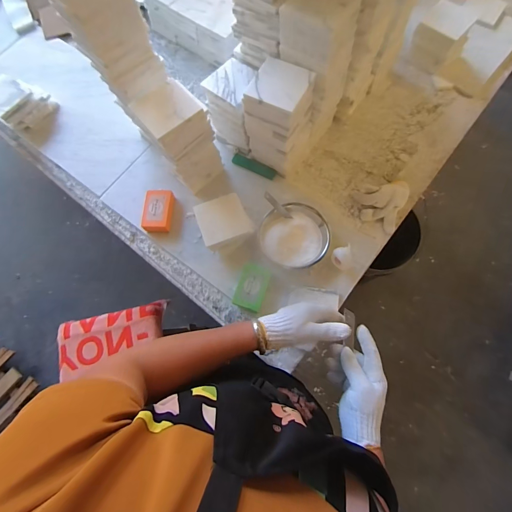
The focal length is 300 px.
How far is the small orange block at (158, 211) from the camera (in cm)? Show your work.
Edge pixels: (158, 190), (158, 233)
Actual size ≈ 9.8 cm
Size in pixels = 233 - 190 = 43 px
Depth = focal length * actual size / size in pixels = 300 * 9.8 / 43 = 68.4 cm
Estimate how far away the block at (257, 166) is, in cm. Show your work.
Edge pixels: (232, 157), (276, 175)
Actual size ≈ 11.6 cm
Size in pixels = sqrt((276 - 232)^2 + (175 - 157)^2) = 48 px
Depth = focal length * actual size / size in pixels = 300 * 11.6 / 48 = 72.5 cm
